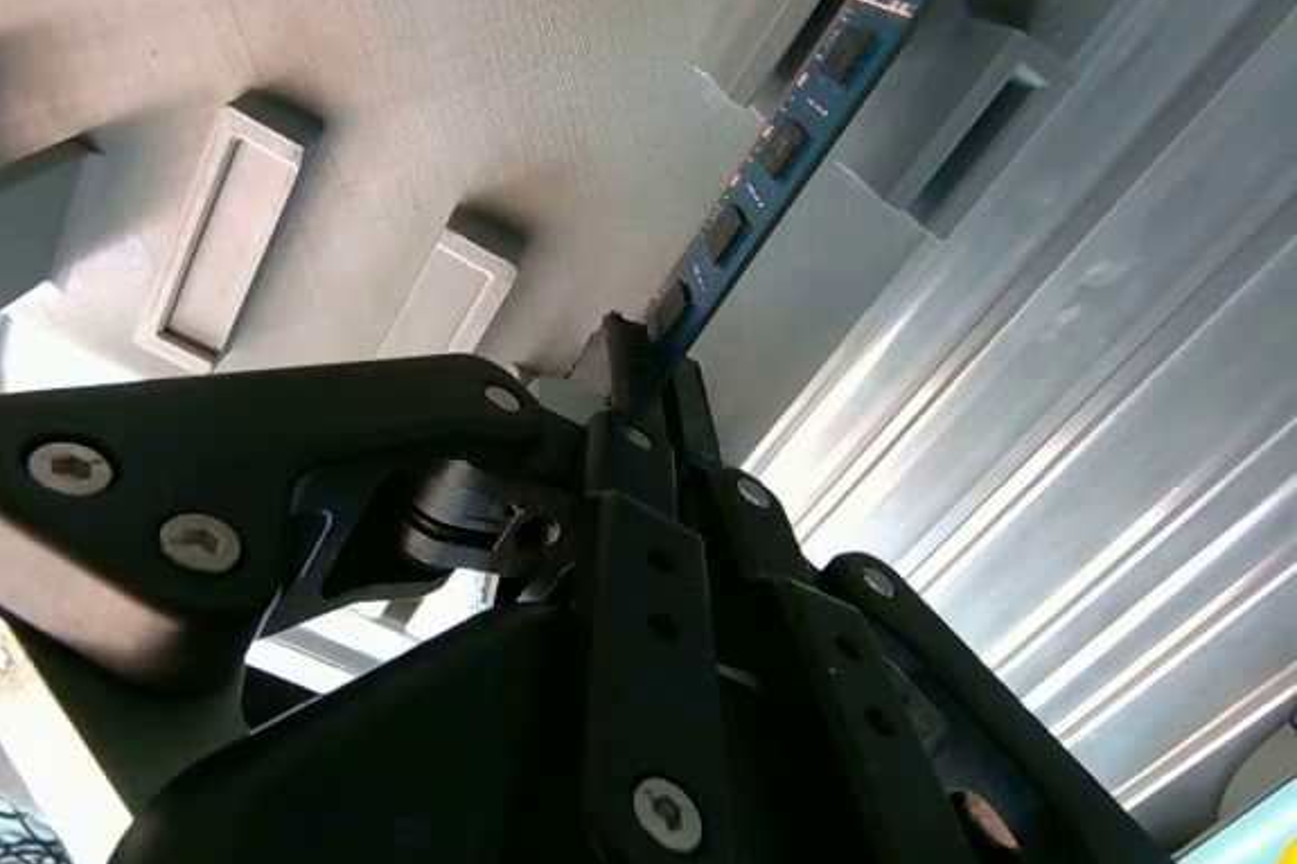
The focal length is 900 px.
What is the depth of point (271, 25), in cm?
17.0
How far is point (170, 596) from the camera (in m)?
0.070
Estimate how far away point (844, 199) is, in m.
0.187
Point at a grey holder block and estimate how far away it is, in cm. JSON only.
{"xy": [242, 190], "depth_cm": 17.7}
